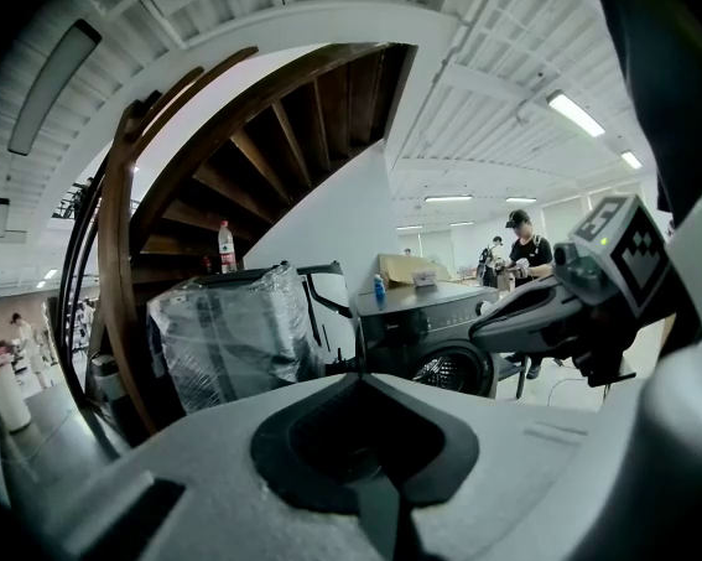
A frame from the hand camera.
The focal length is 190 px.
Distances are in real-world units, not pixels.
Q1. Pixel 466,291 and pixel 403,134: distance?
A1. 6.3 feet

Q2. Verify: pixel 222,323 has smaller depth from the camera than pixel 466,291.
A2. Yes

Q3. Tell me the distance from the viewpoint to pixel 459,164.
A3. 8.9 feet

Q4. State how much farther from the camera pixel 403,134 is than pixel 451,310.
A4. 3.4 feet

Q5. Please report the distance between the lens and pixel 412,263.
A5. 5.5 feet

